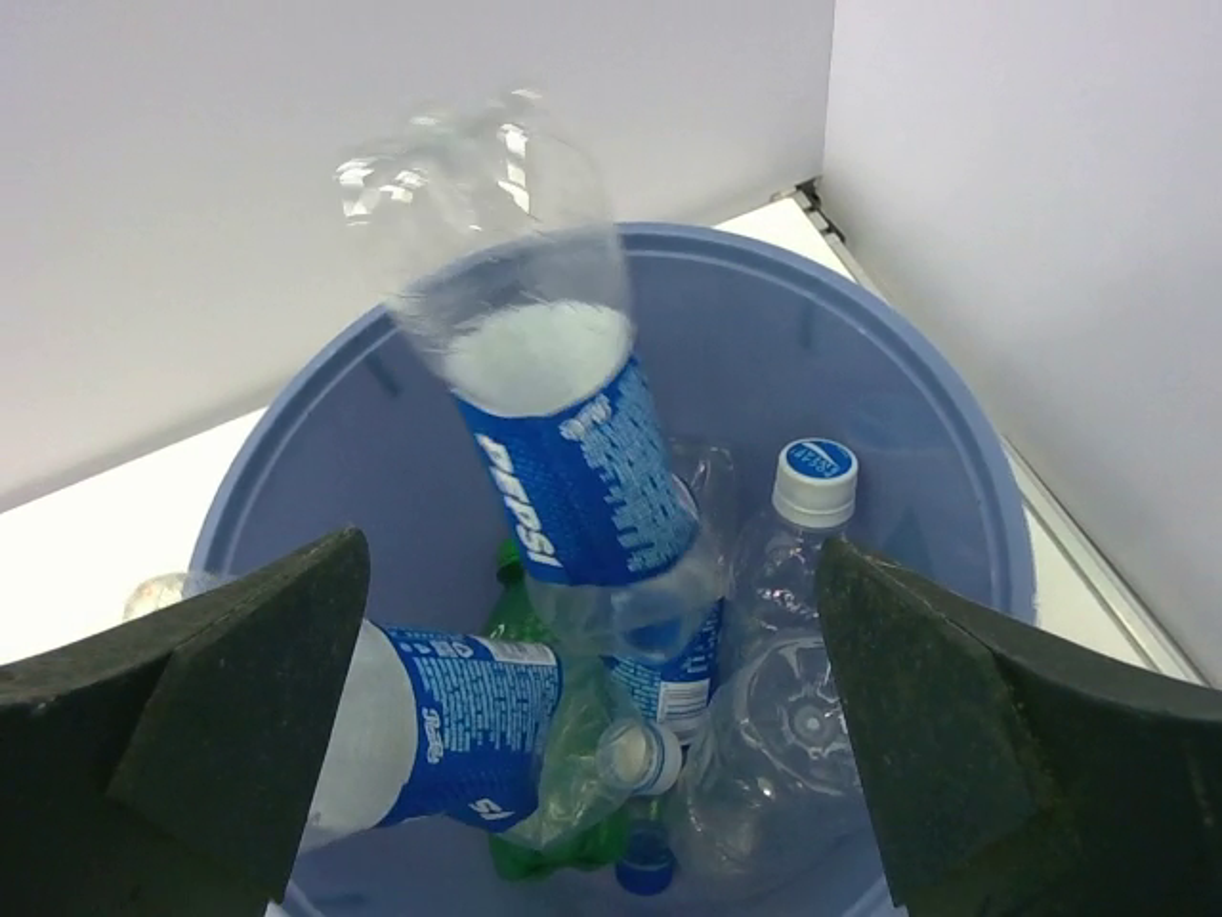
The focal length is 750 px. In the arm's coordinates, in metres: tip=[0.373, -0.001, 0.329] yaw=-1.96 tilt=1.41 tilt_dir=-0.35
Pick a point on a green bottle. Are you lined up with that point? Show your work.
Green bottle: pixel (596, 849)
Where the gripper would land if it went straight down: (689, 734)
Error right in the image ≈ -0.041 m
Error up in the image ≈ -0.042 m
Image right, in the arm's axes = (cos(yaw), sin(yaw)) = (cos(-1.96), sin(-1.96)) = (-0.379, -0.925)
Image up, in the arm's axes = (-sin(yaw), cos(yaw)) = (0.925, -0.379)
Move = error right × image right + error up × image up = -0.041 × (-0.379, -0.925) + (-0.042) × (0.925, -0.379) = (-0.023, 0.054) m
Goal = tip + move = (0.373, -0.001) + (-0.023, 0.054) = (0.350, 0.053) m
Distance to move = √((-0.023)² + 0.054²) = 0.059 m
Lined up (within 0.02 m)? 0.059 ≥ 0.02, so no
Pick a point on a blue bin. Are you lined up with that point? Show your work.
Blue bin: pixel (766, 352)
Where the gripper would land if it went straight down: (689, 734)
Error right in the image ≈ 0.044 m
Error up in the image ≈ 0.117 m
Image right, in the arm's axes = (cos(yaw), sin(yaw)) = (cos(-1.96), sin(-1.96)) = (-0.379, -0.925)
Image up, in the arm's axes = (-sin(yaw), cos(yaw)) = (0.925, -0.379)
Move = error right × image right + error up × image up = 0.044 × (-0.379, -0.925) + 0.117 × (0.925, -0.379) = (0.092, -0.085) m
Goal = tip + move = (0.373, -0.001) + (0.092, -0.085) = (0.465, -0.086) m
Distance to move = √(0.092² + (-0.085)²) = 0.125 m
Lined up (within 0.02 m)? 0.125 ≥ 0.02, so no
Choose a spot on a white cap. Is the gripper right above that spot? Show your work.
White cap: pixel (816, 469)
Where the gripper would land if it went straight down: (689, 734)
Error right in the image ≈ 0.057 m
Error up in the image ≈ 0.075 m
Image right, in the arm's axes = (cos(yaw), sin(yaw)) = (cos(-1.96), sin(-1.96)) = (-0.379, -0.925)
Image up, in the arm's axes = (-sin(yaw), cos(yaw)) = (0.925, -0.379)
Move = error right × image right + error up × image up = 0.057 × (-0.379, -0.925) + 0.075 × (0.925, -0.379) = (0.048, -0.081) m
Goal = tip + move = (0.373, -0.001) + (0.048, -0.081) = (0.421, -0.082) m
Distance to move = √(0.048² + (-0.081)²) = 0.094 m
Lined up (within 0.02 m)? 0.094 ≥ 0.02, so no
